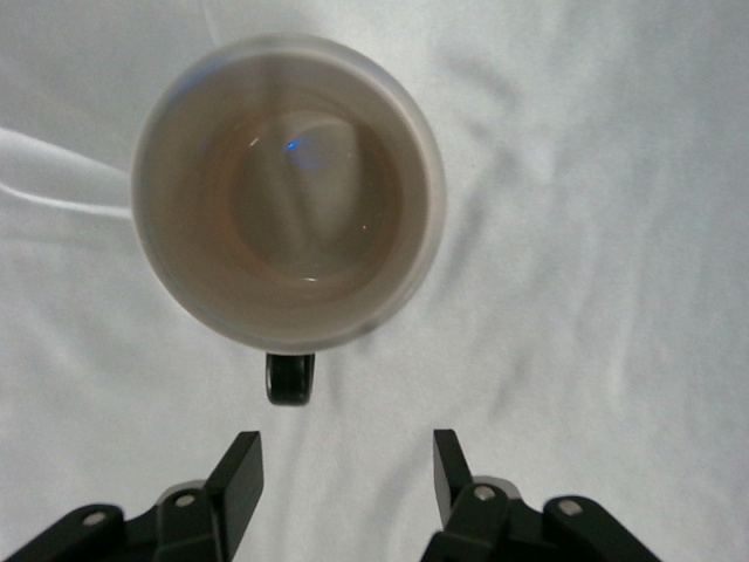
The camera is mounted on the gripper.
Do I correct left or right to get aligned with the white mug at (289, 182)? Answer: left
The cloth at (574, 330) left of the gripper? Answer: no
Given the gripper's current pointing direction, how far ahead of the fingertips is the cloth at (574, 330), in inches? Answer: 3.1 inches
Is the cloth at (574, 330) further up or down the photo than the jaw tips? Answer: up
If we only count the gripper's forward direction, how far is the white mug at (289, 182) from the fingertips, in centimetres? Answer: 5.3 centimetres
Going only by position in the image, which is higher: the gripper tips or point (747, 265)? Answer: point (747, 265)
